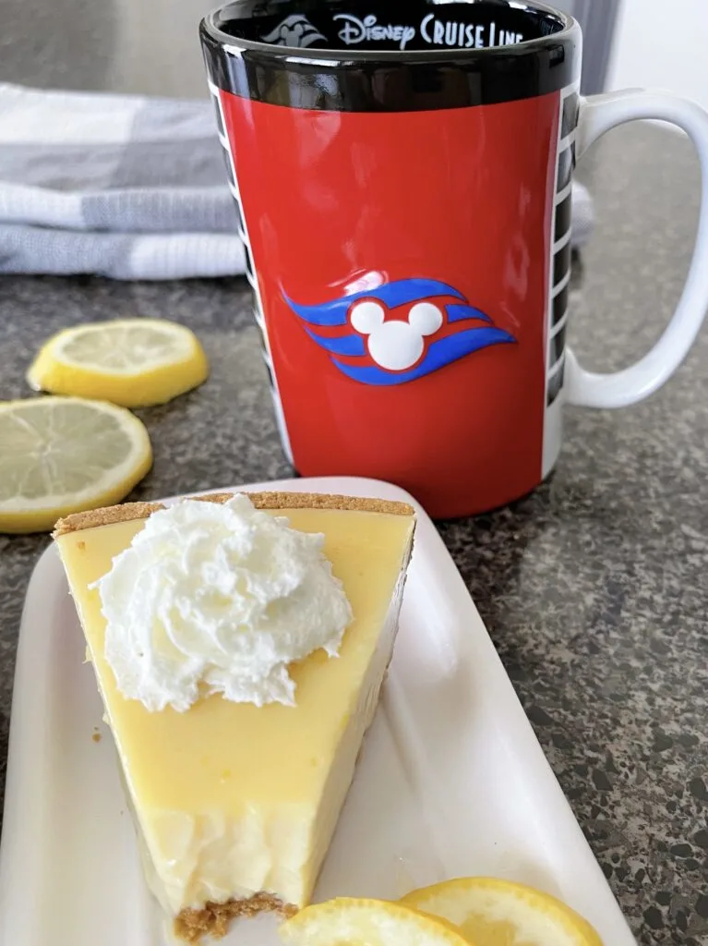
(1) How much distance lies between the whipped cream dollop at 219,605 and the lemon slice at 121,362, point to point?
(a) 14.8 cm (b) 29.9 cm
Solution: (a) 14.8 cm
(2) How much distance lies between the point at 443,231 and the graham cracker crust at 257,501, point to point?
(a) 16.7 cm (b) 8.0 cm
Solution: (b) 8.0 cm
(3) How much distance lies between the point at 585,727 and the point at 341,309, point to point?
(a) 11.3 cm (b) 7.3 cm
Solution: (a) 11.3 cm
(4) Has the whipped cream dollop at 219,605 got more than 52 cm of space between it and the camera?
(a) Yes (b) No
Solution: (b) No
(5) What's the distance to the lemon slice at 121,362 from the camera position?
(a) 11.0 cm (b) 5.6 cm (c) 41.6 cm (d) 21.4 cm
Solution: (c) 41.6 cm
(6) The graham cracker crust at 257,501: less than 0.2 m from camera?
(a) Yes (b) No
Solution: (b) No
